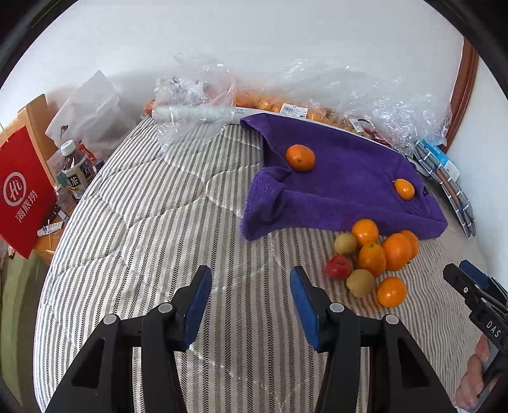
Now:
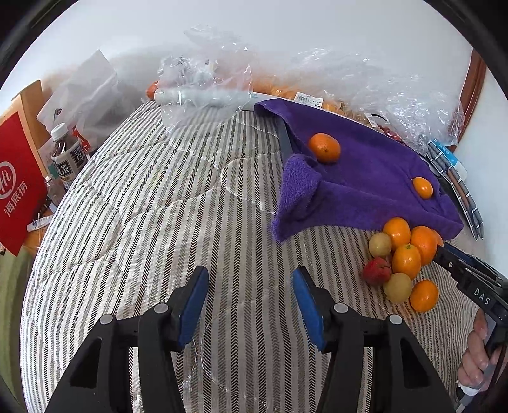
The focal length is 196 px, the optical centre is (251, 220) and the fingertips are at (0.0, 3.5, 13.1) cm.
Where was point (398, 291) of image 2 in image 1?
[359, 286]
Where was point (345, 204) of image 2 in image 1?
[310, 209]
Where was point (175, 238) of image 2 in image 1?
[166, 240]
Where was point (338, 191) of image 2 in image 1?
[301, 198]
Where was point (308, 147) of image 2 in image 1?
[283, 158]
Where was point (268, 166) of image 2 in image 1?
[247, 178]
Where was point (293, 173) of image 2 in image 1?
[258, 185]
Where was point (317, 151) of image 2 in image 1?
[291, 162]
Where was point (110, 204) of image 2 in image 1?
[117, 212]
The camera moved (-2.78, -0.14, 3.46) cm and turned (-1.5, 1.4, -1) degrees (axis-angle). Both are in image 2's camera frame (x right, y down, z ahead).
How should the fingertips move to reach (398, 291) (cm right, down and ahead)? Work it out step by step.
Match in image 1: (359, 286)
Lens distortion: too large to triangulate
Estimated depth ≈ 11.6 cm
Right of the camera ≈ 11.8 cm
Down from the camera ≈ 5.7 cm
From the fingertips = (right, down, depth) − fingertips = (11.8, 5.7, 11.6) − (0.0, 3.5, 13.1) = (11.8, 2.2, -1.5) cm
Would the fingertips close on that exact spot? no
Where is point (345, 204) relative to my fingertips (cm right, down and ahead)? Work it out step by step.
Match in image 1: (310, 209)
Lens distortion: too large to triangulate
Estimated depth ≈ 15.1 cm
Right of the camera ≈ 8.0 cm
Down from the camera ≈ -1.3 cm
From the fingertips = (right, down, depth) − fingertips = (8.0, -1.3, 15.1) − (0.0, 3.5, 13.1) = (8.0, -4.8, 2.0) cm
Would the fingertips close on that exact spot? no
